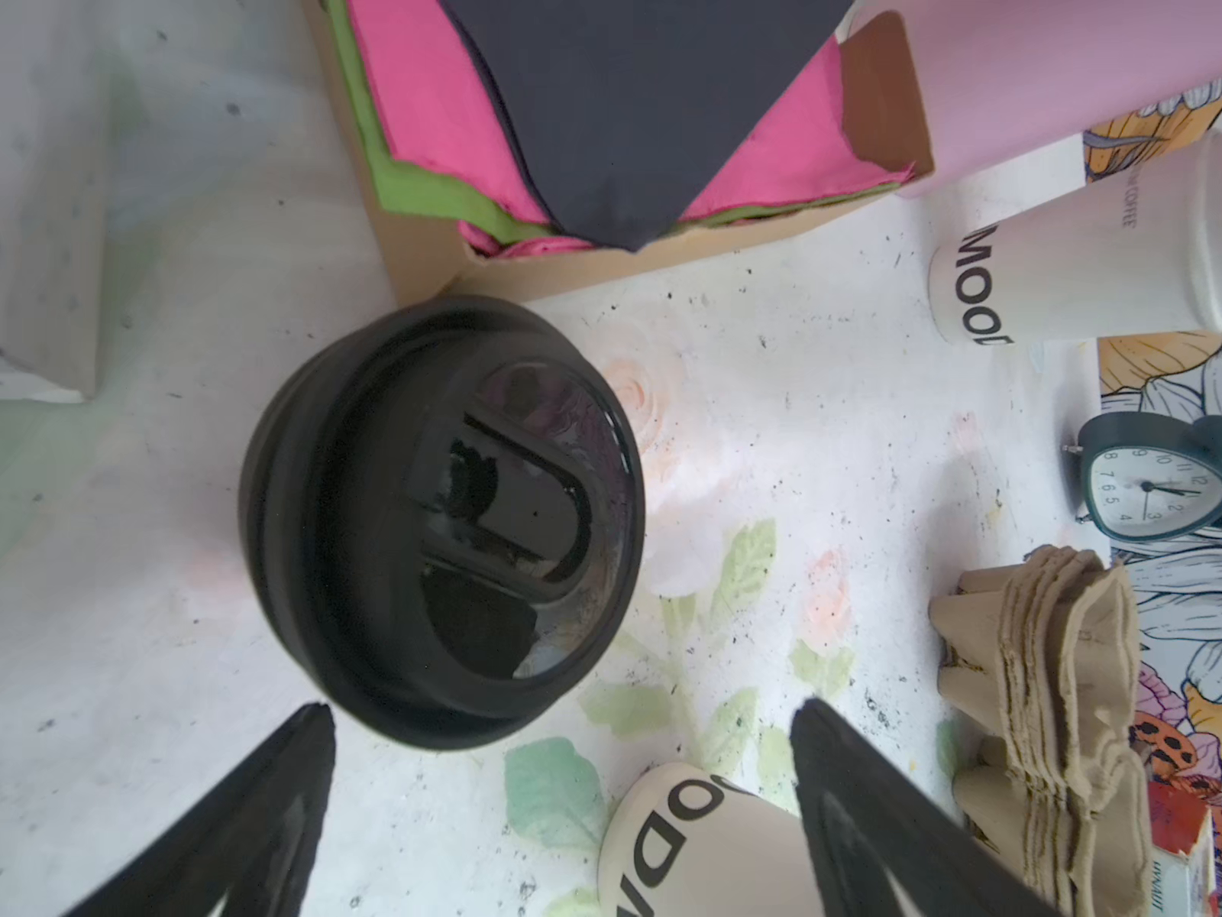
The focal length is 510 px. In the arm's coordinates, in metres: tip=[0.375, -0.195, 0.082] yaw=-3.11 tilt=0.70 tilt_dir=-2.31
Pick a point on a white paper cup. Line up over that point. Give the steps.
White paper cup: at (1177, 246)
Going straight down, the gripper lands at: (535, 704)
Offset right in the picture ≈ 0.295 m
Offset up in the picture ≈ 0.132 m
Picture right, in the arm's axes = (cos(yaw), sin(yaw)) = (cos(-3.11), sin(-3.11)) = (-1.000, -0.032)
Picture up, in the arm's axes = (-sin(yaw), cos(yaw)) = (0.032, -1.000)
Move = offset right · picture right + offset up · picture up = 0.295 · (-1.000, -0.032) + 0.132 · (0.032, -1.000) = (-0.291, -0.141) m
New position = tip + move = (0.375, -0.195) + (-0.291, -0.141) = (0.084, -0.336) m
Length of the move = √((-0.291)² + (-0.141)²) = 0.323 m
Lined up before the move (within 0.02 m)? 0.323 ≥ 0.02, so no
